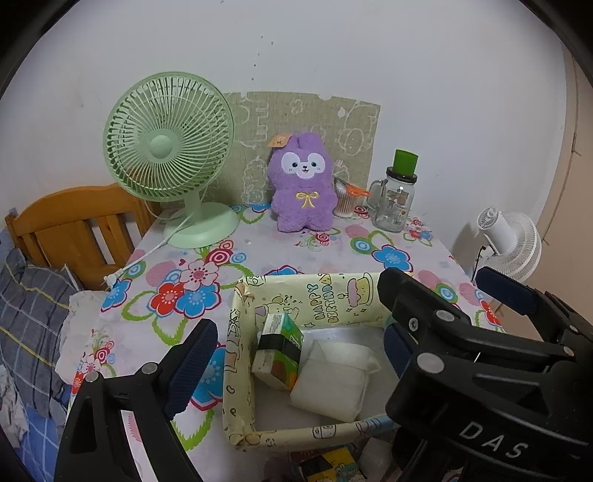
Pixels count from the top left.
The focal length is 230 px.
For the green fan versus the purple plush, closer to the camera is the green fan.
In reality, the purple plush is 120 millimeters wide.
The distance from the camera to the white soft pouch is 201 millimeters.
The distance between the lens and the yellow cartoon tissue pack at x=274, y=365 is 190 millimeters.
